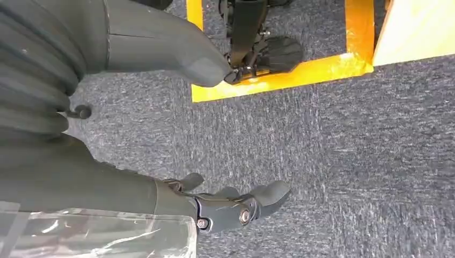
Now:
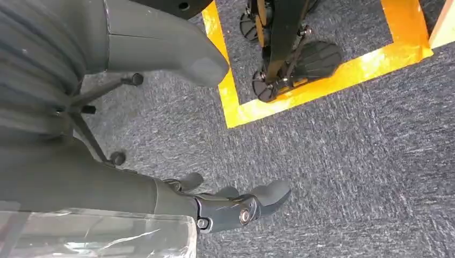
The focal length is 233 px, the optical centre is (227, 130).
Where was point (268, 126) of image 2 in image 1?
[228, 107]
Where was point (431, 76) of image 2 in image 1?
[367, 89]
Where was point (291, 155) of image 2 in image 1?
[244, 136]
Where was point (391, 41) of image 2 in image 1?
[345, 51]
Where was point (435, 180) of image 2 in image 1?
[350, 176]
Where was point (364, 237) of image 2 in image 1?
[288, 213]
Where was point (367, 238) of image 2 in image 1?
[290, 214]
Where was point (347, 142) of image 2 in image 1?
[291, 134]
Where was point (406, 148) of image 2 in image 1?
[335, 147]
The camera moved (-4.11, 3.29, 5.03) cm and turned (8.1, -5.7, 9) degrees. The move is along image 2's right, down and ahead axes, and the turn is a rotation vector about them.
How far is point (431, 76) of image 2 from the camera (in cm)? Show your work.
Match in image 1: (367, 89)
Lens distortion: small
Without the rotation = (367, 89) rotated by (-8.1, 5.7, -9) degrees = (391, 97)
Disparity in x = 391 - 431 = -40 px
Pixels from centre = 391 - 227 = 164 px
Depth = (focal length × move right - pixels from centre × move ahead) / disparity = (233 × (-4.11) - 164 × 5.03) / (-40) = (-957.63 - 824.92) / (-40) = -1782.55 / (-40) = 44.6 cm
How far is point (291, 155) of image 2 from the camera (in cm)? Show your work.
Match in image 1: (244, 136)
Lens distortion: small
Without the rotation = (244, 136) rotated by (-8.1, 5.7, -9) degrees = (271, 165)
Disparity in x = 271 - 291 = -20 px
Pixels from centre = 271 - 227 = 44 px
Depth = (focal length × move right - pixels from centre × move ahead) / disparity = (233 × (-4.11) - 44 × 5.03) / (-20) = (-957.63 - 221.32) / (-20) = -1178.95 / (-20) = 58.9 cm
